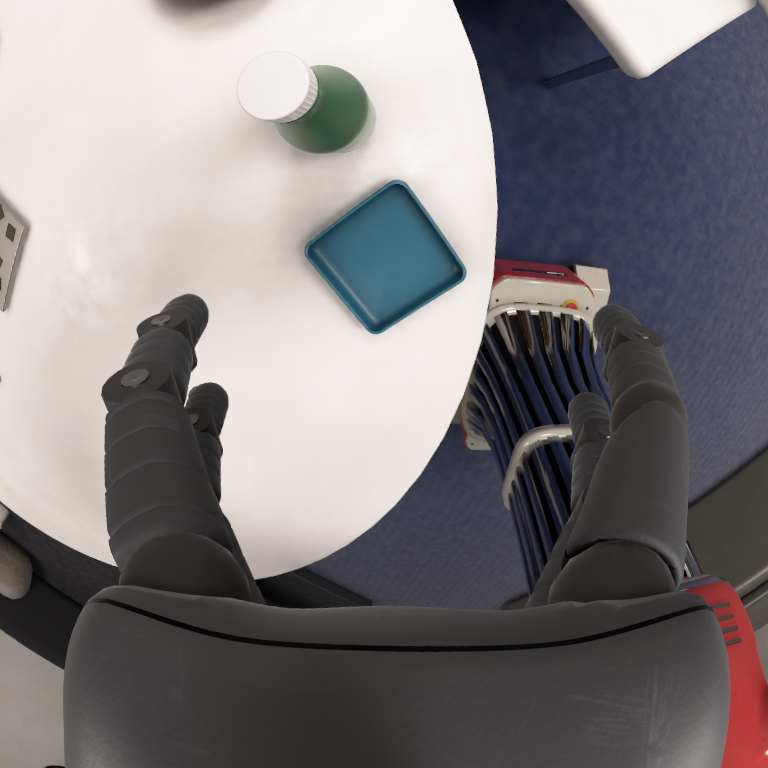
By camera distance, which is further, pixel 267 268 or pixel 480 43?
pixel 480 43

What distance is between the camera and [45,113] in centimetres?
22.7

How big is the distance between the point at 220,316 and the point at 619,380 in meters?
0.351

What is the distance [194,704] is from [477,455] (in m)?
1.513

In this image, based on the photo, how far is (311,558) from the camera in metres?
0.578

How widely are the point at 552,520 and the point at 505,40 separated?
1.105 metres

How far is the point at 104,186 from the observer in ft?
0.917

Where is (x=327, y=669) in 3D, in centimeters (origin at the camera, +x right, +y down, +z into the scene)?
(-0.5, 2.4, 2.7)

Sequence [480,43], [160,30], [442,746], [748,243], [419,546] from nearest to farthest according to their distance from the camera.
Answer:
[442,746] → [160,30] → [480,43] → [748,243] → [419,546]

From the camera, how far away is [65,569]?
1.384m

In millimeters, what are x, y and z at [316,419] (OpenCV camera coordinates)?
(-72, 38, 420)

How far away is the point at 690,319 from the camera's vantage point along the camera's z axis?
1.108 m

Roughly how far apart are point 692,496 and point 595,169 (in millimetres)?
1786

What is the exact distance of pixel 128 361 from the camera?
8.6 centimetres

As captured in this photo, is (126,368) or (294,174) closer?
(126,368)

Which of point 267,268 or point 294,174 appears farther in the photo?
point 267,268

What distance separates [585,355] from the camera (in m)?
0.832

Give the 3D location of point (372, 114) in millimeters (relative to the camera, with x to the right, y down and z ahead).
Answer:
(-7, -176, 218)

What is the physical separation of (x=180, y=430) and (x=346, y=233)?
0.905 ft

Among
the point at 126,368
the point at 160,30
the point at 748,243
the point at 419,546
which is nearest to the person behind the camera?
the point at 126,368

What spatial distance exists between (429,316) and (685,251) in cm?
119.1

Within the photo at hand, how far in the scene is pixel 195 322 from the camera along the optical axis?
11.4cm

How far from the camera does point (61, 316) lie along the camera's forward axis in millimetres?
356
